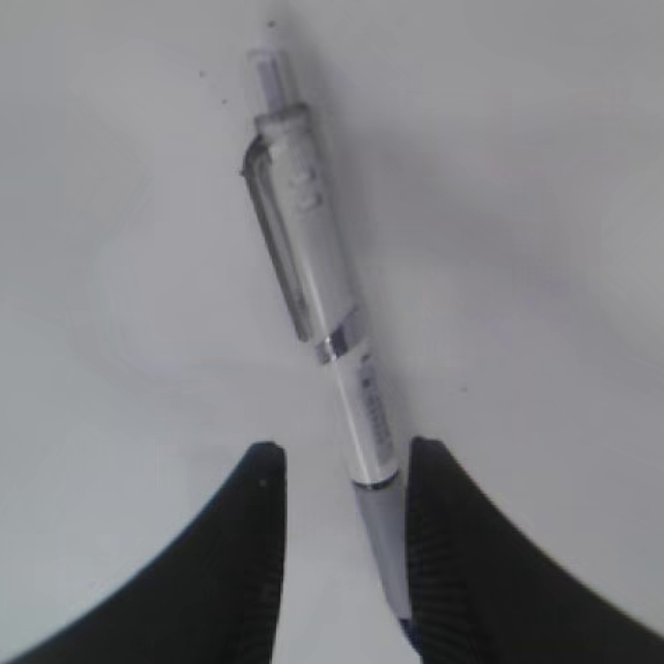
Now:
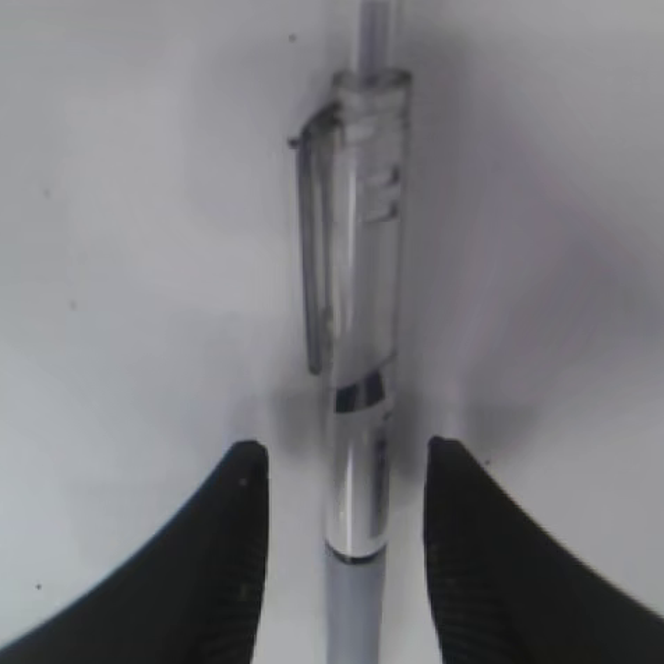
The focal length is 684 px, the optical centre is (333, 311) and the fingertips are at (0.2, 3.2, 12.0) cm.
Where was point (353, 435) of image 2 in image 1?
[341, 380]
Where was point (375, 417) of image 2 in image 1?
[354, 361]
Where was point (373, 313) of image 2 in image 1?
[328, 278]
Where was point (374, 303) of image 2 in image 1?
[326, 269]
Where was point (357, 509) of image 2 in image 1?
[363, 442]
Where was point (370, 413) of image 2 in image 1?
[348, 358]
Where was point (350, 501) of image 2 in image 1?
[356, 436]
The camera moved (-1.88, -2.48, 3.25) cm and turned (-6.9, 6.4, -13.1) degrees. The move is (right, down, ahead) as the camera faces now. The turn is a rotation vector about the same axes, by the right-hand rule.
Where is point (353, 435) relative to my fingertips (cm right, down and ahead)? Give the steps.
Same point in image 1: (341, 380)
Lens distortion: small
Without the rotation = (341, 380) rotated by (6.9, -6.4, 13.1) degrees = (259, 289)
Parallax in y = 289 − 435 = -146 px
Pixels from centre = 289 − 311 = -22 px
Depth = (focal length × move down − pixels from centre × move ahead) / parallax = (684 × (-2.48) − (-22) × 3.25) / (-146) = (-1696.32 − (-71.5)) / (-146) = -1624.82 / (-146) = 11.1 cm
Right of the camera = (x − centre x) × depth / focal length = (353 − 333) × 11.1 / 684 = 0.3 cm
Down from the camera = (y − centre y) × depth / focal length = (435 − 311) × 11.1 / 684 = 2.0 cm
From the fingertips = (right, down, depth) − fingertips = (0.3, 2.0, 11.1) − (0.2, 3.2, 12.0) = (0.1, -1.2, -0.9) cm
Would the fingertips close on that exact spot? maybe
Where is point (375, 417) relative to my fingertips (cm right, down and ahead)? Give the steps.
Same point in image 1: (354, 361)
Lens distortion: small
Without the rotation = (354, 361) rotated by (6.9, -6.4, 13.1) degrees = (276, 274)
Parallax in y = 274 − 417 = -143 px
Pixels from centre = 274 − 311 = -37 px
Depth = (focal length × move down − pixels from centre × move ahead) / parallax = (684 × (-2.48) − (-37) × 3.25) / (-143) = (-1696.32 − (-120.25)) / (-143) = -1576.07 / (-143) = 11.0 cm
Right of the camera = (x − centre x) × depth / focal length = (375 − 333) × 11.0 / 684 = 0.7 cm
Down from the camera = (y − centre y) × depth / focal length = (417 − 311) × 11.0 / 684 = 1.7 cm
From the fingertips = (right, down, depth) − fingertips = (0.7, 1.7, 11.0) − (0.2, 3.2, 12.0) = (0.5, -1.5, -1.0) cm
Would the fingertips close on that exact spot? maybe
